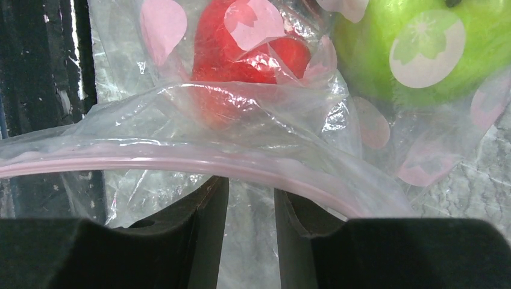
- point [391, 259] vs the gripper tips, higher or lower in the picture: Lower.
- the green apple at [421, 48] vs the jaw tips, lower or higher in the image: Higher.
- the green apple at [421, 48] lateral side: Right.
